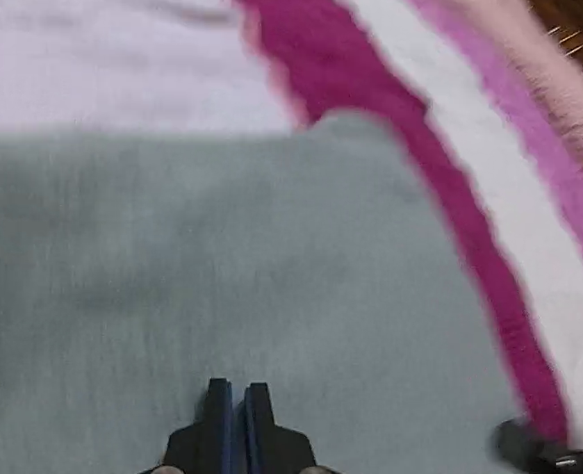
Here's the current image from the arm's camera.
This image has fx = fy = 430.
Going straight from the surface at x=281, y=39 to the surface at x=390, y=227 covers 0.170 m.
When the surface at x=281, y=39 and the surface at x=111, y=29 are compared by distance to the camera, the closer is the surface at x=111, y=29.
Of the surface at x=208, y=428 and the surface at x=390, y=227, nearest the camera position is the surface at x=208, y=428.
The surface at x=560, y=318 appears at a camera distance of 0.317 m.
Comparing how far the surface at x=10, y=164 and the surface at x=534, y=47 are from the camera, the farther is the surface at x=534, y=47.
